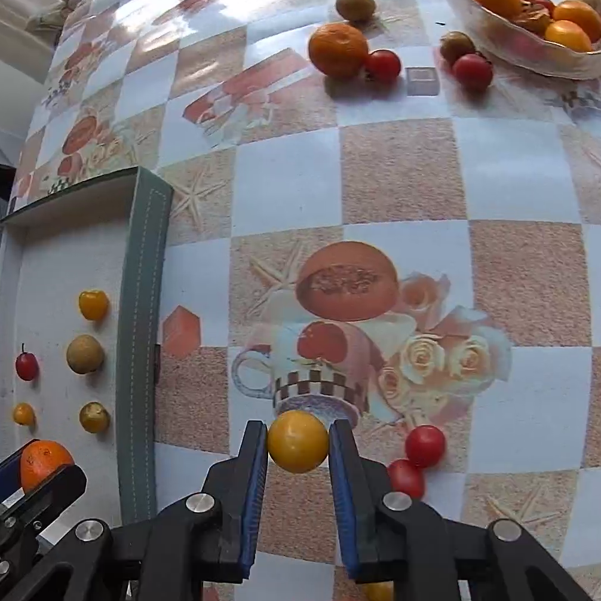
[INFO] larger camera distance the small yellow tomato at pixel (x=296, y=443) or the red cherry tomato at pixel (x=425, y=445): the red cherry tomato
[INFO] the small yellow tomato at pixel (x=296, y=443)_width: 0.020 m
